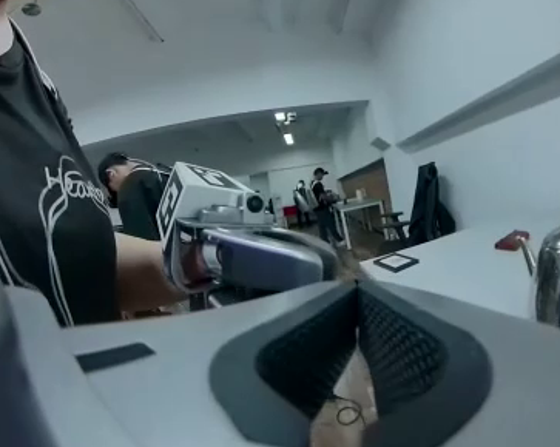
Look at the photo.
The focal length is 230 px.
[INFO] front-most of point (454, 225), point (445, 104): Point (445, 104).
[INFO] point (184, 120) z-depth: 2.76 metres.
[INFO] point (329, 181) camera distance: 5.21 metres.
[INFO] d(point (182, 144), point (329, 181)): 3.43 metres.
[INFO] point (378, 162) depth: 3.43 metres.
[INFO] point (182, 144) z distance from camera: 5.20 metres.
